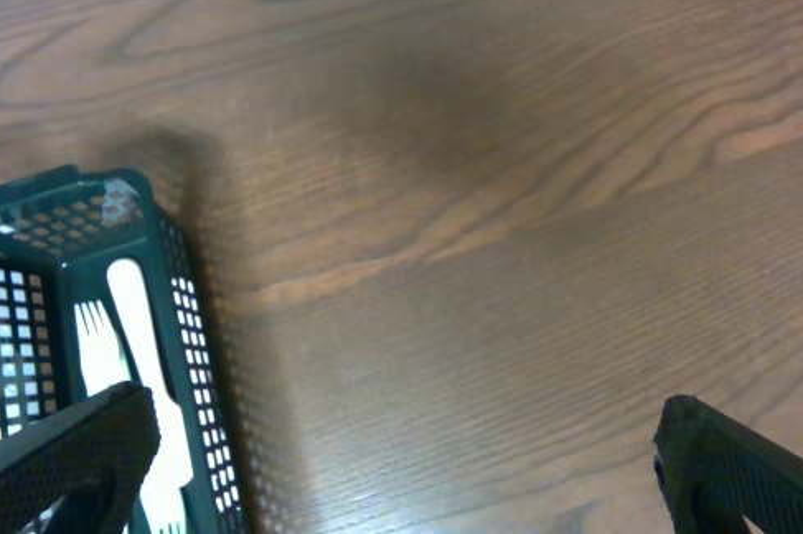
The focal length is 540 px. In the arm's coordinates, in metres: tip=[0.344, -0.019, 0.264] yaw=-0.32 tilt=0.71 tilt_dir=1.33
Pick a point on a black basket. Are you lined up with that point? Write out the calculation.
Black basket: at (28, 251)
Going straight down, the gripper lands at: (429, 398)
Offset right in the image ≈ -0.266 m
Offset up in the image ≈ 0.091 m
Image right, in the arm's axes = (cos(yaw), sin(yaw)) = (cos(-0.32), sin(-0.32)) = (0.949, -0.315)
Image up, in the arm's axes = (-sin(yaw), cos(yaw)) = (0.315, 0.949)
Move = offset right · image right + offset up · image up = -0.266 · (0.949, -0.315) + 0.091 · (0.315, 0.949) = (-0.224, 0.170) m
Goal = tip + move = (0.344, -0.019) + (-0.224, 0.170) = (0.120, 0.151) m
Distance to move = √((-0.224)² + 0.170²) = 0.281 m
Lined up (within 0.02 m)? 0.281 ≥ 0.02, so no
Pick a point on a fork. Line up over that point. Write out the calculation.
Fork: at (104, 366)
Going straight down, the gripper lands at: (429, 398)
Offset right in the image ≈ -0.221 m
Offset up in the image ≈ 0.017 m
Image right, in the arm's axes = (cos(yaw), sin(yaw)) = (cos(-0.32), sin(-0.32)) = (0.949, -0.315)
Image up, in the arm's axes = (-sin(yaw), cos(yaw)) = (0.315, 0.949)
Move = offset right · image right + offset up · image up = -0.221 · (0.949, -0.315) + 0.017 · (0.315, 0.949) = (-0.204, 0.086) m
Goal = tip + move = (0.344, -0.019) + (-0.204, 0.086) = (0.140, 0.067) m
Distance to move = √((-0.204)² + 0.086²) = 0.221 m
Already lined up (within 0.02 m)? 0.221 ≥ 0.02, so no
